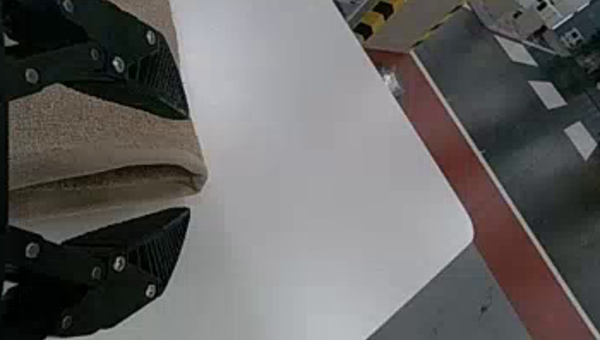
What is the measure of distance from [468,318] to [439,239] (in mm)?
1646

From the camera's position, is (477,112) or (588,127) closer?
(477,112)

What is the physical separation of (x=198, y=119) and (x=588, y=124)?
926.4 centimetres

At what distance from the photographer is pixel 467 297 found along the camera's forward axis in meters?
1.899

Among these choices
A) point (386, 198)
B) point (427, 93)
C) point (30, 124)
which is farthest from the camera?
point (427, 93)

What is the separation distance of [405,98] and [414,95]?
0.164m

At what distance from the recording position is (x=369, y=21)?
2360 millimetres

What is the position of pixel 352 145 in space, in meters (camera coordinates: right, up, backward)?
(0.065, 0.031, -0.455)

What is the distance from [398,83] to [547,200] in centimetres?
232.4

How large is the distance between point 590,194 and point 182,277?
5809 mm

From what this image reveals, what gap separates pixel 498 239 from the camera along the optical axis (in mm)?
2497

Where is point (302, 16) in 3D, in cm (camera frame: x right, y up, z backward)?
(0.4, 22.5, -54.0)

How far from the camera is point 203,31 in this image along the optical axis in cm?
40.4

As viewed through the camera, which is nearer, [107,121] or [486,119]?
[107,121]

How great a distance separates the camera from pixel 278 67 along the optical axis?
1.474 ft

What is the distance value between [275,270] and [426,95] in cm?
299.1

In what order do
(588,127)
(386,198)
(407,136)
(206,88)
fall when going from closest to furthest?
(206,88) → (386,198) → (407,136) → (588,127)

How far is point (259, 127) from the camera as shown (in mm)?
381

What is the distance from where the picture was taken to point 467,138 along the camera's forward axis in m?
3.059

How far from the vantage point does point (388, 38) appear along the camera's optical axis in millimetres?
2665

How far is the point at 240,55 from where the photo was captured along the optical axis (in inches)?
16.54

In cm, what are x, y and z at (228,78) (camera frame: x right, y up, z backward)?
(-7.4, 9.6, -39.2)
